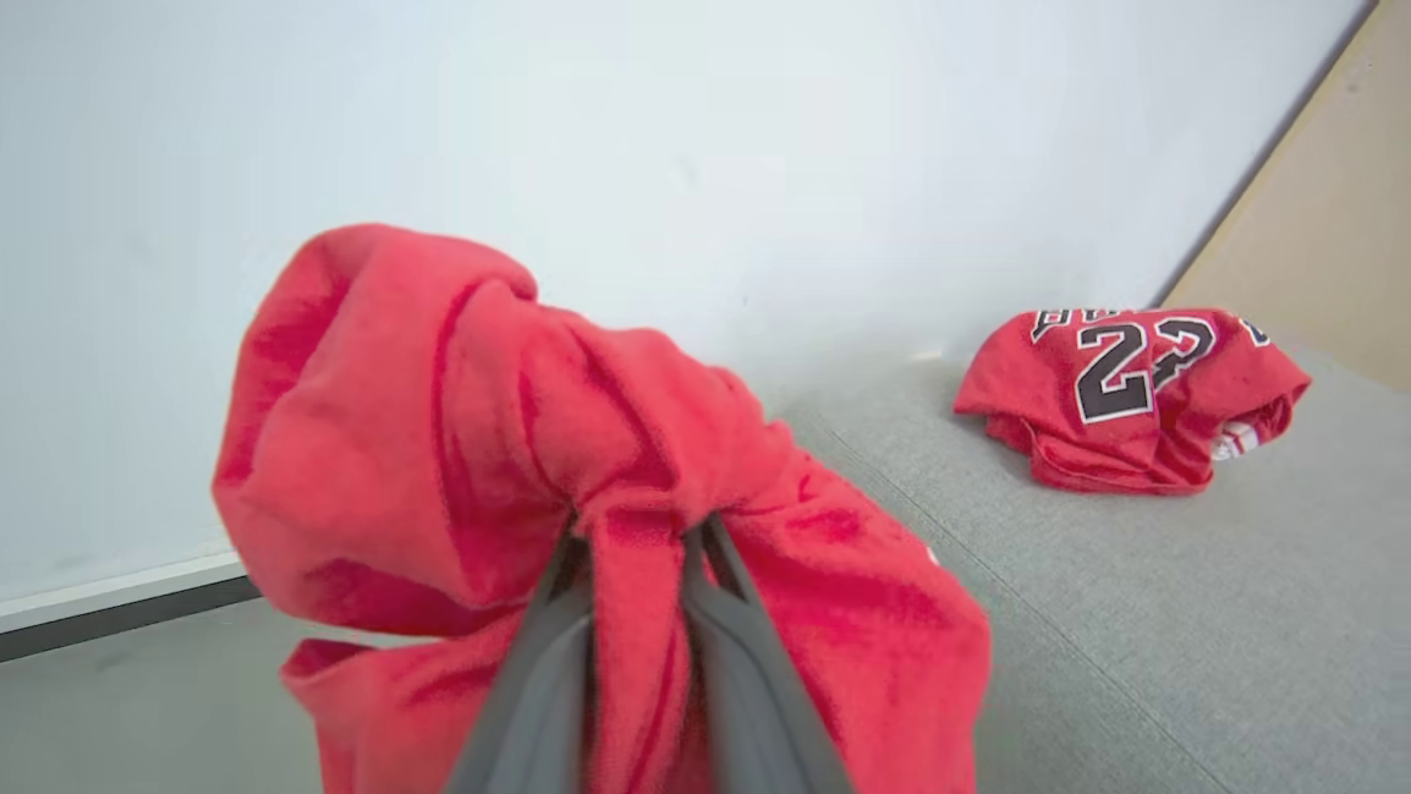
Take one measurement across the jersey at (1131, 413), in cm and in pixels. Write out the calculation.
True size ≈ 12.9 cm
Edges: (1131, 492), (1132, 311)
Apparent size = √((1132 − 1131)² + (492 − 311)²) = 181 px
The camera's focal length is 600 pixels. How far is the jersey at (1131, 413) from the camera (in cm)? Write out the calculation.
Depth = focal length × true size / apparent size = 600 × 12.9 / 181 = 42.8 cm
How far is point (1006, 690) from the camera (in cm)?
36.0
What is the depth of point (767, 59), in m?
0.530
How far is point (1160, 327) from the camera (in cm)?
39.7
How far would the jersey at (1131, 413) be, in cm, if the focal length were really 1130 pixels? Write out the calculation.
Depth = focal length × true size / apparent size = 1130 × 12.9 / 181 = 80.5 cm
